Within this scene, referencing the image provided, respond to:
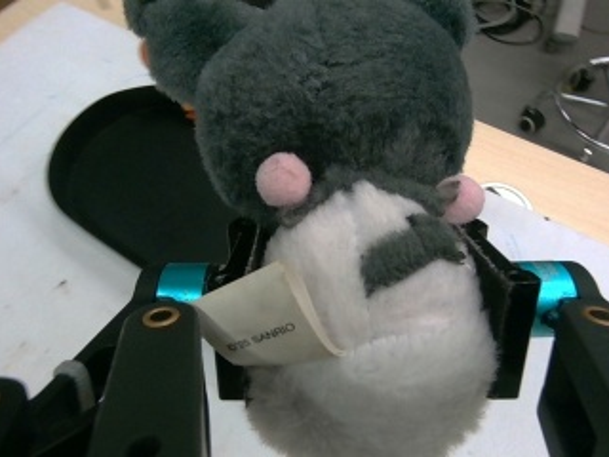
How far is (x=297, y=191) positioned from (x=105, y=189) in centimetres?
34.5

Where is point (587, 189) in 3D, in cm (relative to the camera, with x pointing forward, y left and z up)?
(34.9, -24.2, 3.3)

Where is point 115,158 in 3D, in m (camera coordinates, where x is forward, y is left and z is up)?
(0.379, 0.173, 0.064)

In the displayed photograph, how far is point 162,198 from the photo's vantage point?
0.354 meters

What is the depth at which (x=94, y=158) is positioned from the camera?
1.249 feet

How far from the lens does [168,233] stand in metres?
0.338

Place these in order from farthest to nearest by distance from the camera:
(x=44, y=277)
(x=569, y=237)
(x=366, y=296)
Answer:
(x=44, y=277), (x=569, y=237), (x=366, y=296)

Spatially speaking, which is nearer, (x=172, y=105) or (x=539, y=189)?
(x=539, y=189)

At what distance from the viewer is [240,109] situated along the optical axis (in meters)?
0.069

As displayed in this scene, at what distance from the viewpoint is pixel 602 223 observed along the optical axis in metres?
0.332

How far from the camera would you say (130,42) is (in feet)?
1.503

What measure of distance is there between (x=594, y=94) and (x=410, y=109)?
4.535 feet

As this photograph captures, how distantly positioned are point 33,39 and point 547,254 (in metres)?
0.574

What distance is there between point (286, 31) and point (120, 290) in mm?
297

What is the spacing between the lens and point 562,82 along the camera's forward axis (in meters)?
1.185

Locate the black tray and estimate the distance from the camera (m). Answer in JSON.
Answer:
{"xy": [105, 179], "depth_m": 0.369}

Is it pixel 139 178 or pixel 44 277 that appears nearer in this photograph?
pixel 44 277

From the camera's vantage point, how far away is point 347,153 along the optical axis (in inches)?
2.66
